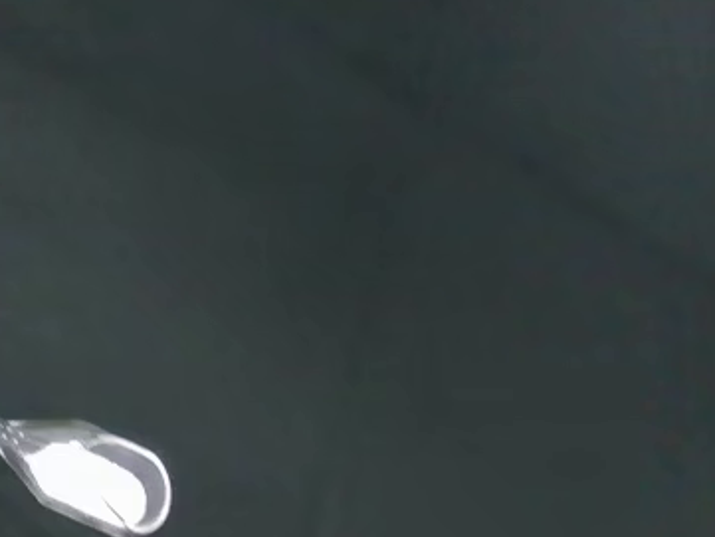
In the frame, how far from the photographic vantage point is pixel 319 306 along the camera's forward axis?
574mm

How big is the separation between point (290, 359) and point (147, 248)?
0.271 feet

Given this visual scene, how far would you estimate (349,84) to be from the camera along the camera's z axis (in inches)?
25.59

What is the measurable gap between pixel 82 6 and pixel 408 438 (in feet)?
0.836

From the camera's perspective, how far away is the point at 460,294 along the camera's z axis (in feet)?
2.070

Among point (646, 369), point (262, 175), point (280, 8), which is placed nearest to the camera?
point (262, 175)

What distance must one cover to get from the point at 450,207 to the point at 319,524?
0.207 m

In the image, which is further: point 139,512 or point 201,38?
point 201,38

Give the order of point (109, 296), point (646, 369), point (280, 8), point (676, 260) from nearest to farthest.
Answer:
1. point (109, 296)
2. point (280, 8)
3. point (646, 369)
4. point (676, 260)

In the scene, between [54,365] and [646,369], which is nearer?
[54,365]

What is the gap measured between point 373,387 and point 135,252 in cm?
13.1

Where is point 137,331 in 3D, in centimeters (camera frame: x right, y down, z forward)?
(-9.4, 2.7, 51.0)

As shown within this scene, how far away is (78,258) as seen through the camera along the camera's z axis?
509mm

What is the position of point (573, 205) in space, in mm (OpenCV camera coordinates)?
(124, -36, 713)

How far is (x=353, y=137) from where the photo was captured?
2.082 ft

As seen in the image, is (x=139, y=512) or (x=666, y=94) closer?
(x=139, y=512)

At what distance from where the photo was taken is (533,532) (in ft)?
1.936

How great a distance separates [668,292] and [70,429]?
0.405 metres

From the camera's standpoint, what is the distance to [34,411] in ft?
1.533

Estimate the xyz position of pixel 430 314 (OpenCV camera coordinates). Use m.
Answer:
(0.037, 0.023, 0.613)

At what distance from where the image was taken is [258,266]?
0.563 metres

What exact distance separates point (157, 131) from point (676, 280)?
33.9 cm

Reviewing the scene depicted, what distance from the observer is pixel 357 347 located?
57.6cm
